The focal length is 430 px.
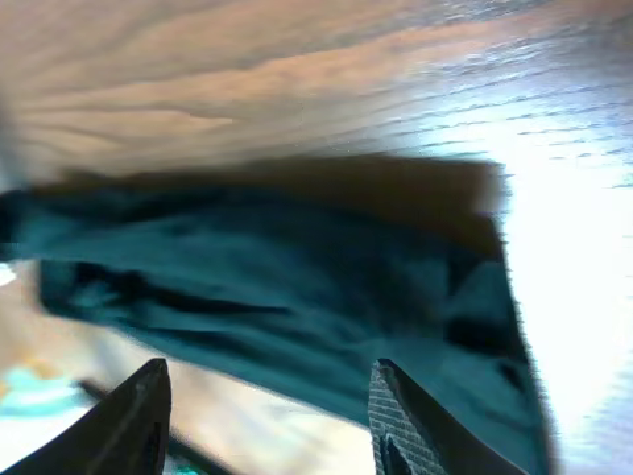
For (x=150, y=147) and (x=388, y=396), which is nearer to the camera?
(x=388, y=396)

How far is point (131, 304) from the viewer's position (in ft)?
1.030

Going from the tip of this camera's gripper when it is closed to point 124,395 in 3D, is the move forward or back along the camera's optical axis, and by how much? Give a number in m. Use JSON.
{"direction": "back", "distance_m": 0.021}

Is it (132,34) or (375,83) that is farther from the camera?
(132,34)

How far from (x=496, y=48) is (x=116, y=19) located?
0.174 m

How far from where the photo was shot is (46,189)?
36.5 centimetres

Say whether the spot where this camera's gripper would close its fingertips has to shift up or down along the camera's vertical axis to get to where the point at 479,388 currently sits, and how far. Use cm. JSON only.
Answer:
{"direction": "down", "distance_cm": 2.5}

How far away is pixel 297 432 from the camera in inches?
12.85

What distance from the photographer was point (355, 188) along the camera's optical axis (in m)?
0.173

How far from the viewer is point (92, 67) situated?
0.751ft

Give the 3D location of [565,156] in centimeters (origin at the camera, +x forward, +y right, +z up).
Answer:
(12.7, 6.9, 2.3)

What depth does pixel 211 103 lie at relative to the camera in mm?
193

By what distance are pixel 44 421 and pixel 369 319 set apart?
1.142 meters

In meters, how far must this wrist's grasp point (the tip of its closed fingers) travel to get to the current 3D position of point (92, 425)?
0.040

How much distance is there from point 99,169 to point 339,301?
0.228m

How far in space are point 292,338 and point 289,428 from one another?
128 millimetres

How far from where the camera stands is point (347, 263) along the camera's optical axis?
143 millimetres

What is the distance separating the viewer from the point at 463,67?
0.129m

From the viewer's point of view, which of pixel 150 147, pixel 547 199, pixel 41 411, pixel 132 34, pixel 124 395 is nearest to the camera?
pixel 124 395

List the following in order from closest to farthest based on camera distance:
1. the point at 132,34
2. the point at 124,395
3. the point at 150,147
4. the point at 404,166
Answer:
1. the point at 124,395
2. the point at 404,166
3. the point at 132,34
4. the point at 150,147

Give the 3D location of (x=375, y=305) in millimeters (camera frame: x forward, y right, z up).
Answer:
(136, 18, -21)

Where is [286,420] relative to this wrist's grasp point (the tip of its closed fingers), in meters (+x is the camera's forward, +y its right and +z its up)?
(0.232, -0.013, -0.105)

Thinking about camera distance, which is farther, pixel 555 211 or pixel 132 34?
pixel 132 34

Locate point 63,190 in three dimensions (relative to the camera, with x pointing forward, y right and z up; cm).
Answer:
(34.5, -21.7, 4.0)

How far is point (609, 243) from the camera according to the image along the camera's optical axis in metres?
0.134

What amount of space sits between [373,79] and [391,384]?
0.102 meters

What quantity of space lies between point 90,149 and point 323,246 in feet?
0.698
